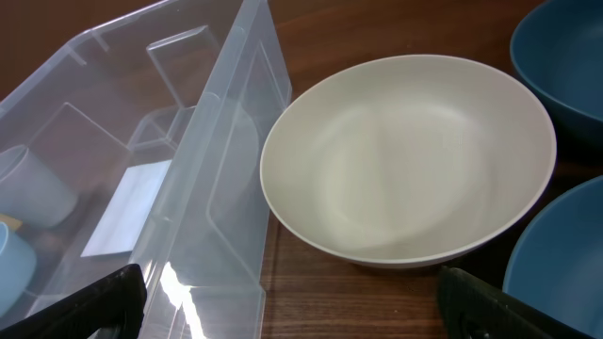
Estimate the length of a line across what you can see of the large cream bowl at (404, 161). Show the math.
Physical size ≈ 18.7 cm
Edge pixels: (261, 161), (555, 161)
Size in the image = 555 - 261 = 294 px
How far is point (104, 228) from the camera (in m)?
0.328
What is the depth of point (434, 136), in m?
0.268
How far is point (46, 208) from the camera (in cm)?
34.6
